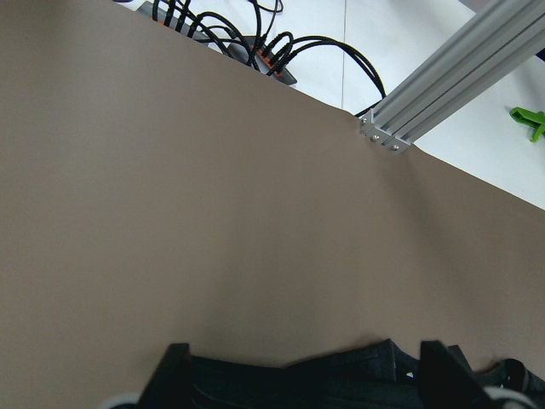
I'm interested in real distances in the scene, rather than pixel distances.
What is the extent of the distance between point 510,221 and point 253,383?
0.499m

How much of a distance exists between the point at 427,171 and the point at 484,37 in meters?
0.211

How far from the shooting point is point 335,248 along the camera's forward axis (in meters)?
0.412

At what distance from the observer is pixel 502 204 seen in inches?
24.11

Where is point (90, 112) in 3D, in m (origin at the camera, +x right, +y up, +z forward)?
(-0.161, 0.083, 0.350)

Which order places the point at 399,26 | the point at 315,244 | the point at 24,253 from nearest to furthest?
the point at 24,253
the point at 315,244
the point at 399,26

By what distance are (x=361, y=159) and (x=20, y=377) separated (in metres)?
0.402

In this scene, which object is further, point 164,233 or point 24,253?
point 164,233

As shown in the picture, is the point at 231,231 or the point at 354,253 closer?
the point at 231,231

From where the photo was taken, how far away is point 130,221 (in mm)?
322

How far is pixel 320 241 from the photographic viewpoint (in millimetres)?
407

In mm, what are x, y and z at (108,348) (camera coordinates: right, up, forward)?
(-112, -97, 269)

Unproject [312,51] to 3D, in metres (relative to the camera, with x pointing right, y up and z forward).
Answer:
(0.066, 0.253, 0.646)

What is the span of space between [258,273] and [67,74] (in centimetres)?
24.7

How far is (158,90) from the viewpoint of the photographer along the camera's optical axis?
395 millimetres

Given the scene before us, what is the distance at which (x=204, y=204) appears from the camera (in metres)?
0.363

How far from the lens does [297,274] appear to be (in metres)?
0.374

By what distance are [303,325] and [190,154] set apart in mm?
191

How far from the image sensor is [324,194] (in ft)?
1.453

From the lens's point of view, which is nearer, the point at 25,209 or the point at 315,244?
the point at 25,209

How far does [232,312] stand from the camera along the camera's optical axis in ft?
1.065

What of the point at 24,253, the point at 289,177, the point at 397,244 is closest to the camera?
the point at 24,253

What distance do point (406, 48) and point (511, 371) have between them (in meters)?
0.614
